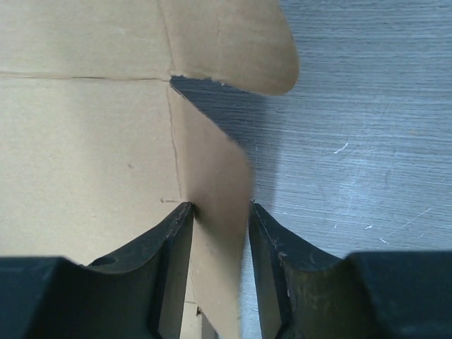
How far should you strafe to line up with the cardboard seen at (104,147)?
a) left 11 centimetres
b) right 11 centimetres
a)

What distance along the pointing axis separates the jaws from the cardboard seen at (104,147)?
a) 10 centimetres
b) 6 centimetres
a)

